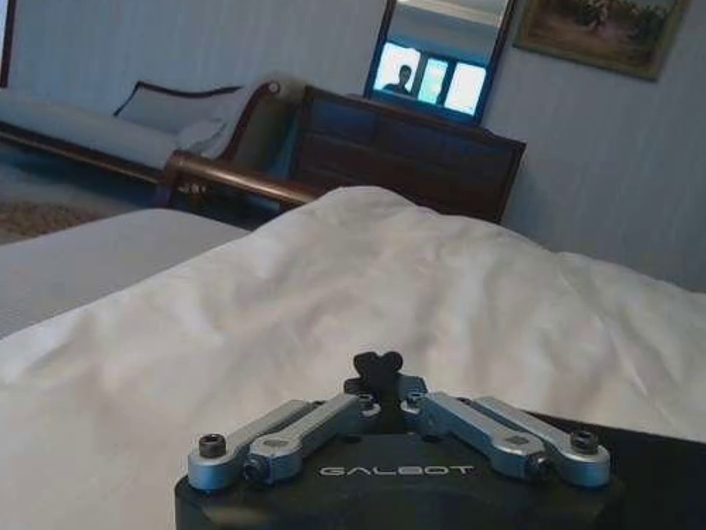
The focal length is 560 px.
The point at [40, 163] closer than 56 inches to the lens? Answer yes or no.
no
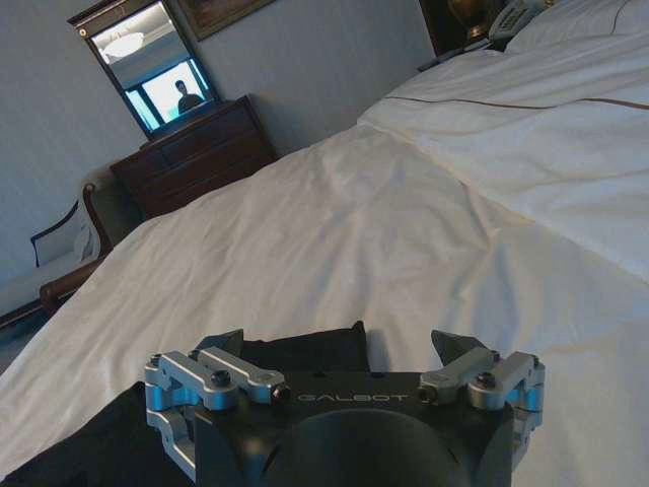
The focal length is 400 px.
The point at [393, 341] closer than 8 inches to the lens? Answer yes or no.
no
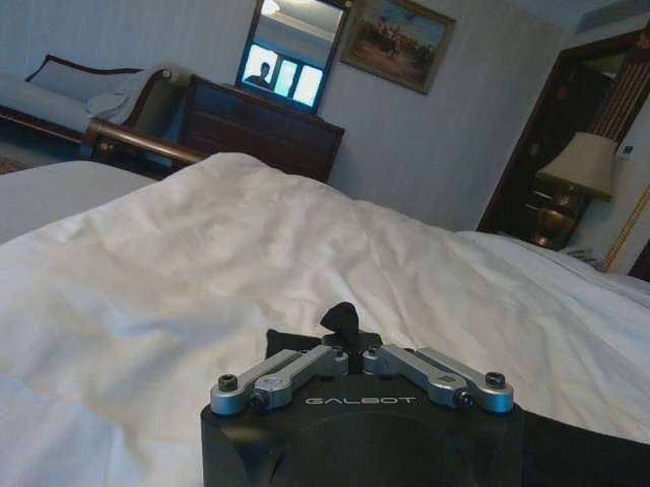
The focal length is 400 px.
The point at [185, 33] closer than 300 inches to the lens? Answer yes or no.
yes
